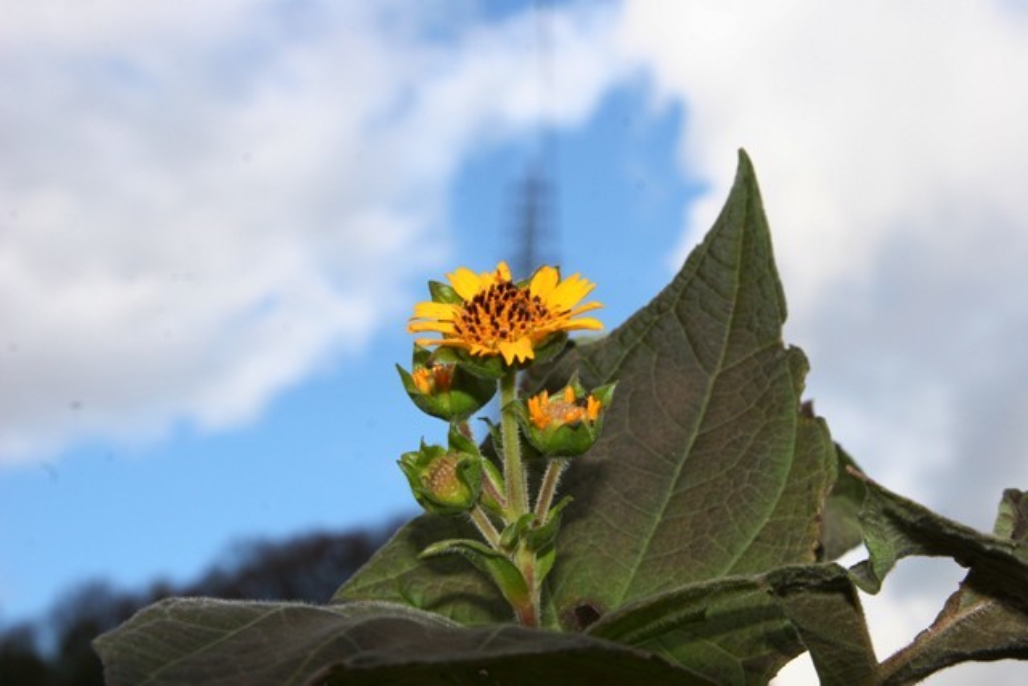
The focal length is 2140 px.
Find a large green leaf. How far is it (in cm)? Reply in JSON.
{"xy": [669, 452], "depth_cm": 40.3}
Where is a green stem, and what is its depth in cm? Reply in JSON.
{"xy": [511, 449], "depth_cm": 37.6}
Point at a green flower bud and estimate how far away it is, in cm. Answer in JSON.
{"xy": [445, 387], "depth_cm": 38.9}
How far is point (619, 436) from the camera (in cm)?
40.9
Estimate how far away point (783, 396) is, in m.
0.394
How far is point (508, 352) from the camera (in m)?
0.381
